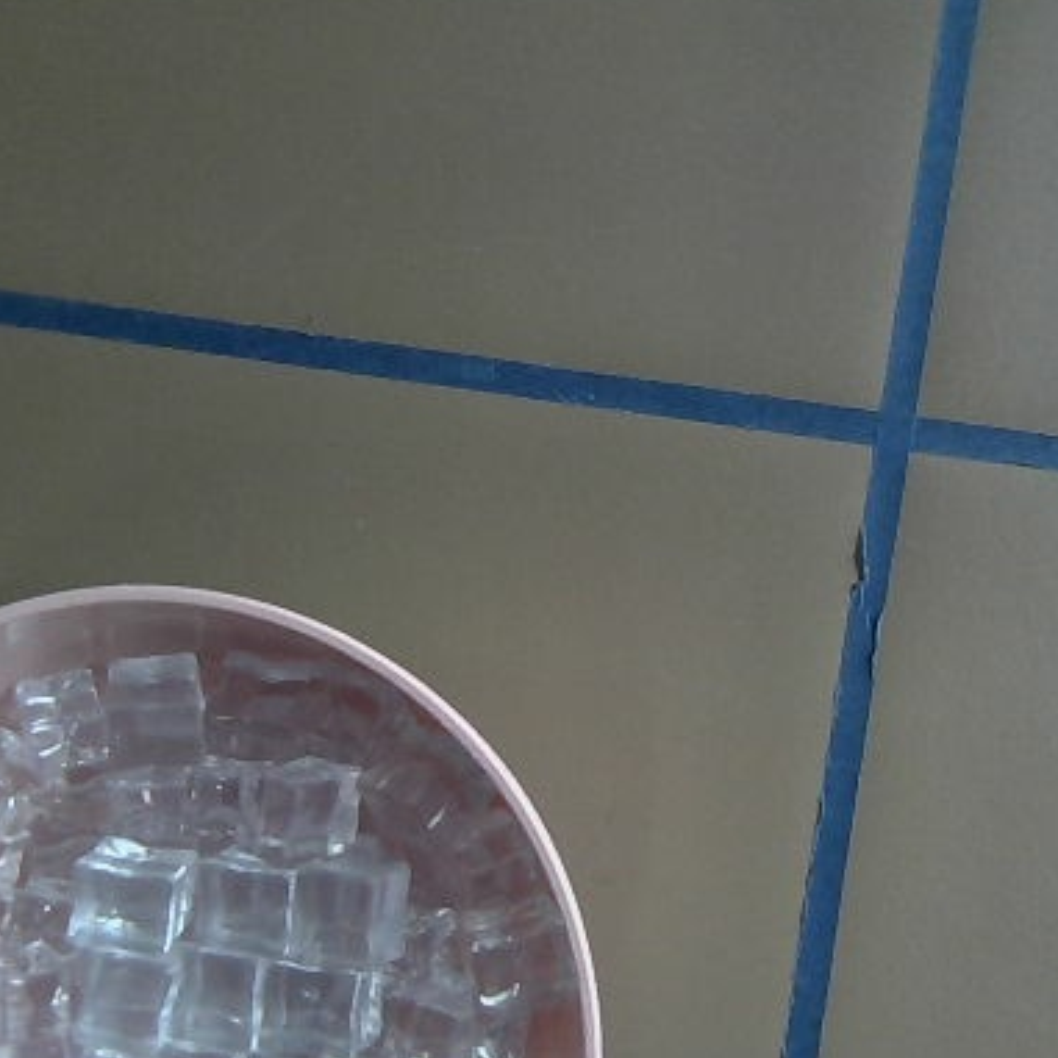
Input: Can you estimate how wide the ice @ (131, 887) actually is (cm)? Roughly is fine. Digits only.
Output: 3
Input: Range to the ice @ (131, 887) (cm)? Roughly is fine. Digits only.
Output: 32
